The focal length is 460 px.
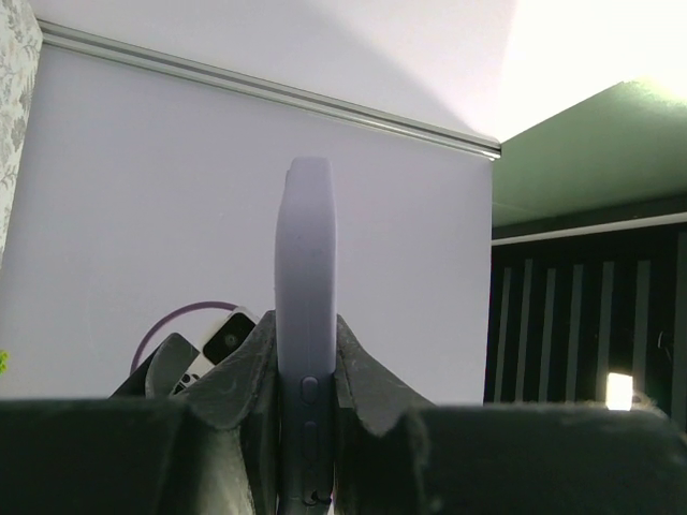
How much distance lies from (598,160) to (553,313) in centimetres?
102.0

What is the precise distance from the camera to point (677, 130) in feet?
4.162

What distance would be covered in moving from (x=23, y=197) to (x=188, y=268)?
29.0cm

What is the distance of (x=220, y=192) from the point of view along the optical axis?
849 mm

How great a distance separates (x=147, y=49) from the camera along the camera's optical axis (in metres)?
0.786

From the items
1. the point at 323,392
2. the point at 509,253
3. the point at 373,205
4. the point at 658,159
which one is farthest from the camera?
the point at 509,253

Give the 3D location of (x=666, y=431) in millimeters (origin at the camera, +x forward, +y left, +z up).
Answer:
(35, -23, -13)

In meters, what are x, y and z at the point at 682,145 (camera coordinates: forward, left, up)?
(1.347, -0.945, 0.314)

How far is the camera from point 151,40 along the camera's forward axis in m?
0.762

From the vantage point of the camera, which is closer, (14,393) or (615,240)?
(14,393)

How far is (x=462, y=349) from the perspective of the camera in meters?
1.013

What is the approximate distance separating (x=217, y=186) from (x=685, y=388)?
70.76 inches

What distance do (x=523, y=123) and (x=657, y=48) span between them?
0.957ft

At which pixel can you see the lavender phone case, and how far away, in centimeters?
[304,247], 9.3 centimeters

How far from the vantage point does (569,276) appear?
228.4cm

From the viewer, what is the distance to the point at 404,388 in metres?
0.085

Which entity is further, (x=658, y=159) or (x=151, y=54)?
(x=658, y=159)

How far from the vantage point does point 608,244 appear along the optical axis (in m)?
2.083
